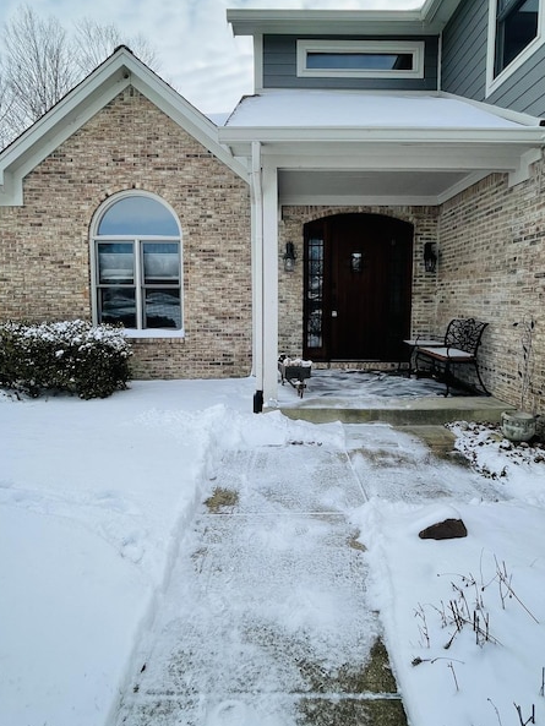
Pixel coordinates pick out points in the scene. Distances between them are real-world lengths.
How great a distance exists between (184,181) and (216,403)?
3758mm

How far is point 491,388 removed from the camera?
5.60 meters

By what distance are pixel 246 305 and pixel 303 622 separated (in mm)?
5560

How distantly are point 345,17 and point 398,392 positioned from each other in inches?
243

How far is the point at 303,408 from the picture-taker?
5.13m

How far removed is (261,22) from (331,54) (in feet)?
4.26

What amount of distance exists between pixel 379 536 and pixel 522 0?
6.10 meters

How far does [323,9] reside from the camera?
6.67 meters

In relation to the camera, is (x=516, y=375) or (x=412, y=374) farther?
(x=412, y=374)

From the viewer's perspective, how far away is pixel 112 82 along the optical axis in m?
6.66

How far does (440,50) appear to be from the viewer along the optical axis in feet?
23.2

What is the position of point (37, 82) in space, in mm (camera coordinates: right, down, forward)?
(-8558, -10277, 15346)

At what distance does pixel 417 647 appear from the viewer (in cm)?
199

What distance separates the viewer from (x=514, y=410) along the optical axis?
4.96 meters

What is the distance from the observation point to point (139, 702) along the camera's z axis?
1.80 meters

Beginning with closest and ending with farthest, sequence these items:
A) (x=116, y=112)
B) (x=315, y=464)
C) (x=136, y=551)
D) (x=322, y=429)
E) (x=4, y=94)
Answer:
(x=136, y=551) → (x=315, y=464) → (x=322, y=429) → (x=116, y=112) → (x=4, y=94)

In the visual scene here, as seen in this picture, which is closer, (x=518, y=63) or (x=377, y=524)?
(x=377, y=524)

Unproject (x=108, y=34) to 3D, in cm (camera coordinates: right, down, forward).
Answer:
(-600, -1207, 1525)

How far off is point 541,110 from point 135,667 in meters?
5.77

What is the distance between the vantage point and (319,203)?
24.1 ft

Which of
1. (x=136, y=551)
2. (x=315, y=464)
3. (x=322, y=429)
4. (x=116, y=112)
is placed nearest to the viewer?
(x=136, y=551)

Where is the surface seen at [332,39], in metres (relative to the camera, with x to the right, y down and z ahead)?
(1.05, -5.63, 7.15)

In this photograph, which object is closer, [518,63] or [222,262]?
[518,63]
